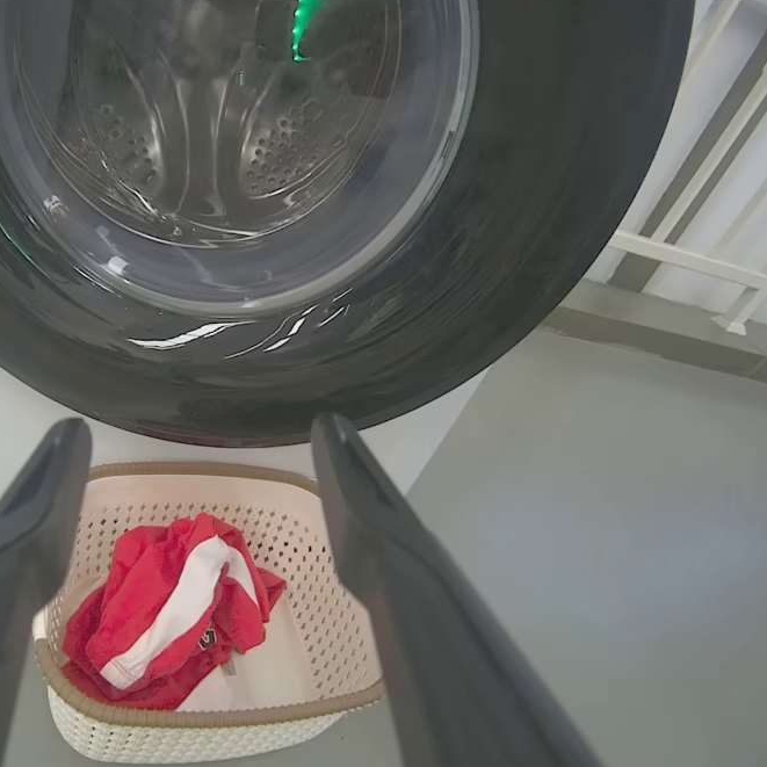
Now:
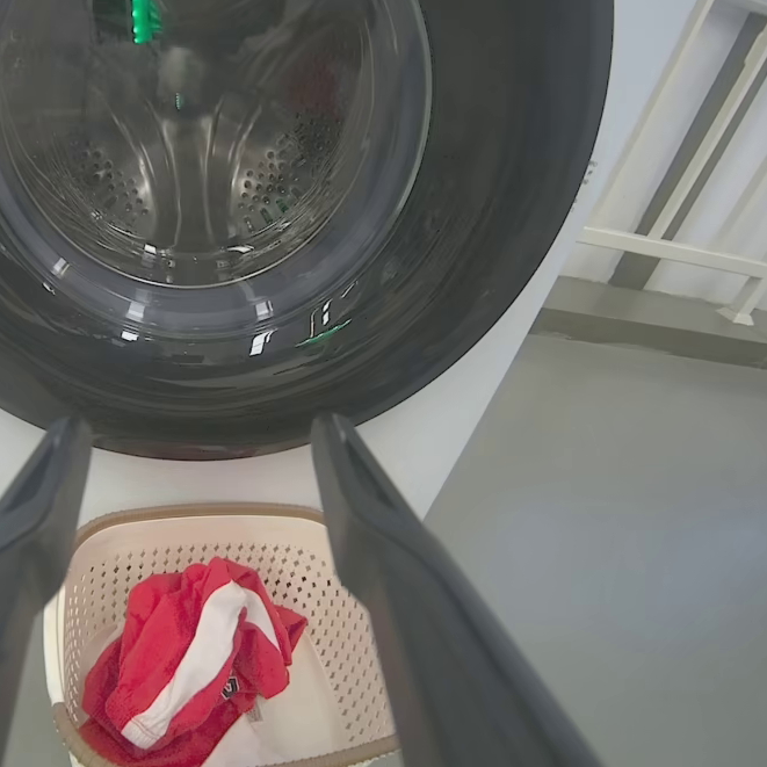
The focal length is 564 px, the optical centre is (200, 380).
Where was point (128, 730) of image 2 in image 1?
[107, 670]
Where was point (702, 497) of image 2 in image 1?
[679, 497]
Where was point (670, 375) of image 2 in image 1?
[659, 378]
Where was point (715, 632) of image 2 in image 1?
[679, 626]
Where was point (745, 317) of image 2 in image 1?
[738, 326]
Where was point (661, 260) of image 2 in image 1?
[662, 264]
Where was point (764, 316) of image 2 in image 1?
[757, 327]
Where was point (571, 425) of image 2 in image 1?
[558, 418]
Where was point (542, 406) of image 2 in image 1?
[531, 398]
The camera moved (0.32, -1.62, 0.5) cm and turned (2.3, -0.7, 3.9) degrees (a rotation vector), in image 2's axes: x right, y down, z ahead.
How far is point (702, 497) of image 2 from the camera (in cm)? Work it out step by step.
Same point in image 1: (679, 497)
Lens distortion: too large to triangulate
Depth: about 101.1 cm
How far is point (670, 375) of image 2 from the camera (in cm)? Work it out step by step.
Same point in image 1: (659, 378)
Lens distortion: too large to triangulate
Depth: about 136.5 cm
